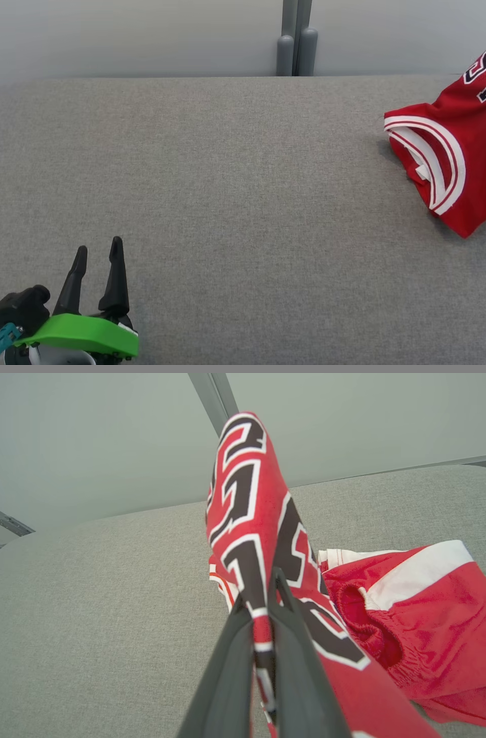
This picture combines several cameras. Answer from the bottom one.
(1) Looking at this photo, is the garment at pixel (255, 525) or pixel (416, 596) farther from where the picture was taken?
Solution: Pixel (416, 596)
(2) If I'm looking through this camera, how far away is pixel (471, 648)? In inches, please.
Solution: Approximately 6.9 inches
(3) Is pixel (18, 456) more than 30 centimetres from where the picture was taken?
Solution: Yes
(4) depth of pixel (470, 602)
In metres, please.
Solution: Approximately 0.199 metres
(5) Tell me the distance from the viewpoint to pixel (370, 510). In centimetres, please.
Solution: Approximately 31.7 centimetres
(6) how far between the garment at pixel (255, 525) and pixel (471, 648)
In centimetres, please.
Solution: Approximately 20.6 centimetres
